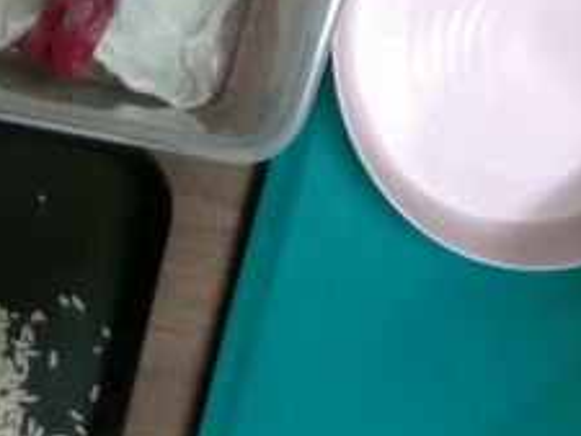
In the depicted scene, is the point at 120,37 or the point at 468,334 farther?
the point at 468,334

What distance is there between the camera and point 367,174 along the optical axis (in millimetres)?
333

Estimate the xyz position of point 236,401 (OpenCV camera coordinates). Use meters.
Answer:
(-0.022, 0.075, 0.357)

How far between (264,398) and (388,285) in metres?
0.070

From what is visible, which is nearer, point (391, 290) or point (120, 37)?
point (120, 37)

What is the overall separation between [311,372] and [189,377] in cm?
5.1

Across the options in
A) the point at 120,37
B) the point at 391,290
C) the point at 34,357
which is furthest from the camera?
the point at 391,290

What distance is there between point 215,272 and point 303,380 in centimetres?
6.0

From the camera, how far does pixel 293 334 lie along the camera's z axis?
14.08 inches

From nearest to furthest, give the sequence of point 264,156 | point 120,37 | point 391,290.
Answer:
point 264,156
point 120,37
point 391,290

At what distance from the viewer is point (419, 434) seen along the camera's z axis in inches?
14.81

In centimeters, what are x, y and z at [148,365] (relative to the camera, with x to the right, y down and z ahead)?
(-5.7, 5.9, 35.0)

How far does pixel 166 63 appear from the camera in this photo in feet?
1.039

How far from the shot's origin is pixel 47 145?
326mm

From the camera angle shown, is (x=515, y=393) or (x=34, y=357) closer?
(x=34, y=357)

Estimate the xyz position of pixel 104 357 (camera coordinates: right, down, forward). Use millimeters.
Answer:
(-73, 55, 343)

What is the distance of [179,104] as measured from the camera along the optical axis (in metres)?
0.320

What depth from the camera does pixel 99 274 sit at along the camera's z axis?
1.106 feet

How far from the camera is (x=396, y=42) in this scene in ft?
1.111

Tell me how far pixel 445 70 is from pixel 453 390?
141 millimetres

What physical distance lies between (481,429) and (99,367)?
17.0 cm

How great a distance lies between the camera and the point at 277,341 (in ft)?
1.170

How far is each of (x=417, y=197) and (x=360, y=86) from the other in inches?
2.07
